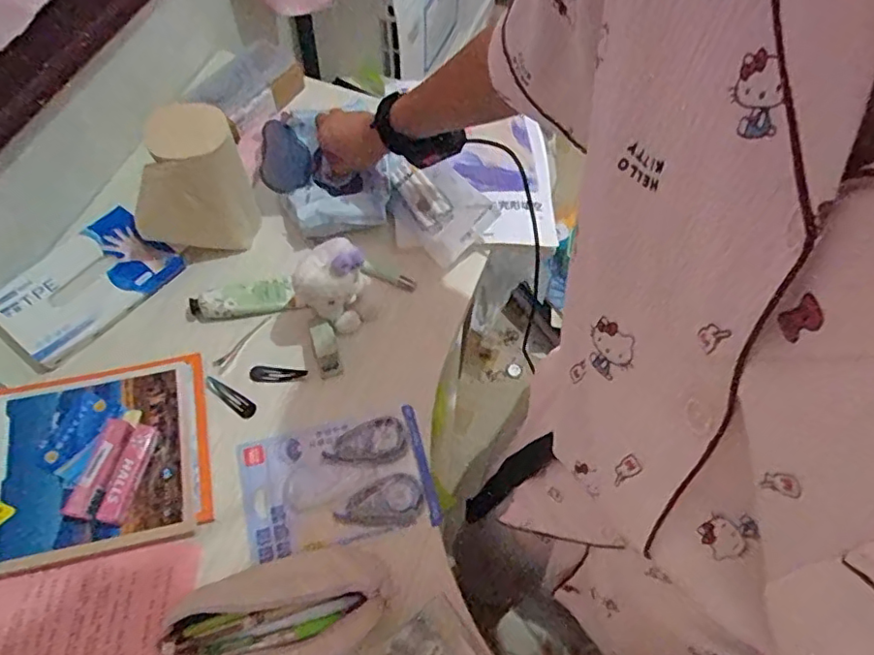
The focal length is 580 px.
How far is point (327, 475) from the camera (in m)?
0.593
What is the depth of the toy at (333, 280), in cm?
63.4
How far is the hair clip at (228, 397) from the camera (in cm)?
63.0
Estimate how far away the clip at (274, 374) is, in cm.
64.6
